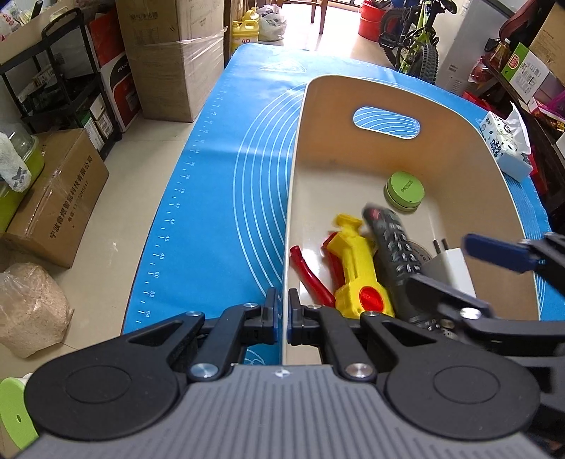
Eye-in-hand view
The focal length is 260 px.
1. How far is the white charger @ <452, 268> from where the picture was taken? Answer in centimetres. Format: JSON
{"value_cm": 19.3}
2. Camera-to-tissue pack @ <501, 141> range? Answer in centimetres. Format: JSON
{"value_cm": 34.6}
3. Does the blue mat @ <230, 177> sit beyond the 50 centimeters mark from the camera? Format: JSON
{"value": false}
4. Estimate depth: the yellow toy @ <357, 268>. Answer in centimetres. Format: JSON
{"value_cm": 21.0}
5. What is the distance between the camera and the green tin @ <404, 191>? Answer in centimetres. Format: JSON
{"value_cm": 28.4}
